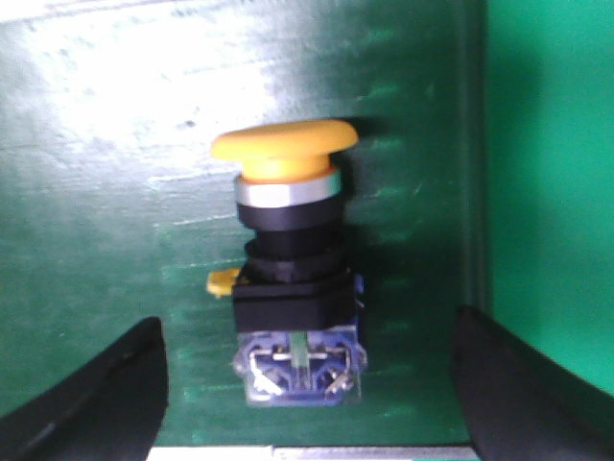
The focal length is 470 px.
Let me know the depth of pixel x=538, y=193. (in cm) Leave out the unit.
19.9
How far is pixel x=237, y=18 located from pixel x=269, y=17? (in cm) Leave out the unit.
0.9
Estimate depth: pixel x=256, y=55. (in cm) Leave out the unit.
13.7
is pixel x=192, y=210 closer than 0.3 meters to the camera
yes
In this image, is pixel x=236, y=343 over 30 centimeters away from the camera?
no
